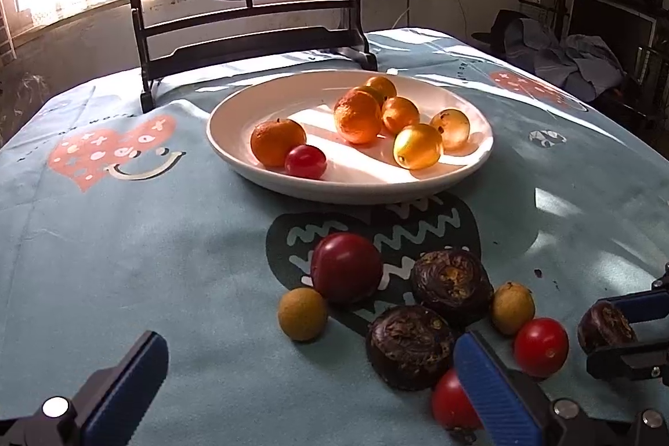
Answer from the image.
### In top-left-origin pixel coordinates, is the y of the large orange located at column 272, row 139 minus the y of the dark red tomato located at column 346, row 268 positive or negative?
negative

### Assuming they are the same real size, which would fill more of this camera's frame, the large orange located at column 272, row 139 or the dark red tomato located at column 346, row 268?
the dark red tomato

